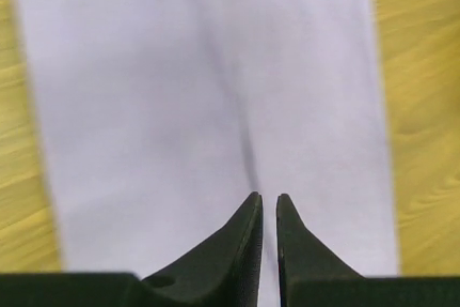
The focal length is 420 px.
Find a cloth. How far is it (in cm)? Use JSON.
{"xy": [195, 21], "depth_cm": 24.9}
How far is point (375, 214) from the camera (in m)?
0.335
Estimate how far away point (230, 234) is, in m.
0.103
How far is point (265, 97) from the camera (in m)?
0.276
